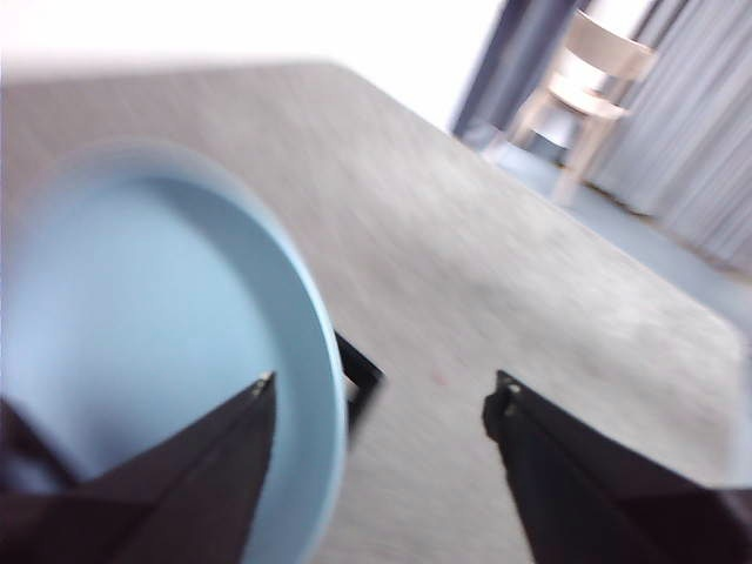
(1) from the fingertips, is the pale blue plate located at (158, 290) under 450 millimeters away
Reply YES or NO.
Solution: YES
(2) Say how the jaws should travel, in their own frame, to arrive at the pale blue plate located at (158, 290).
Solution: left by 118 millimeters, down by 30 millimeters and forward by 145 millimeters
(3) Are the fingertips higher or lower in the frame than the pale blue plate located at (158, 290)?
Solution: lower
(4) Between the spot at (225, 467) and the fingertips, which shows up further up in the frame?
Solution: the fingertips
